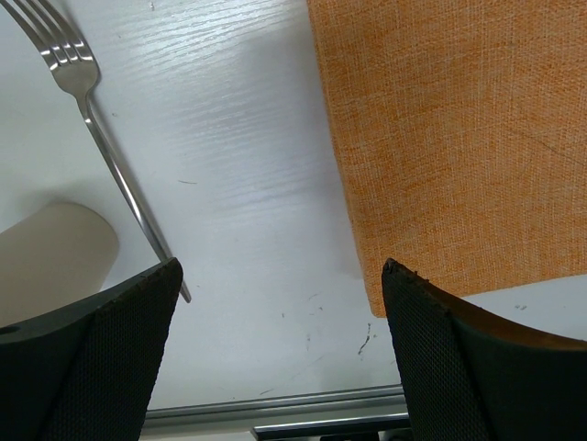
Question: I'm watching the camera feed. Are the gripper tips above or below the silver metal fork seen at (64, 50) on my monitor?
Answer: below

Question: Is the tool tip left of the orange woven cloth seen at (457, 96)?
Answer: yes

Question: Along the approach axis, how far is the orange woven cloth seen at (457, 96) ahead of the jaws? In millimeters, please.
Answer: 86 millimeters

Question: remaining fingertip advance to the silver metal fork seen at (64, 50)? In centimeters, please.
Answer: 10.9 centimeters

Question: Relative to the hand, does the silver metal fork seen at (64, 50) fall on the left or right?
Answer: left

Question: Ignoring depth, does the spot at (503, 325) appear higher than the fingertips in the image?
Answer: no

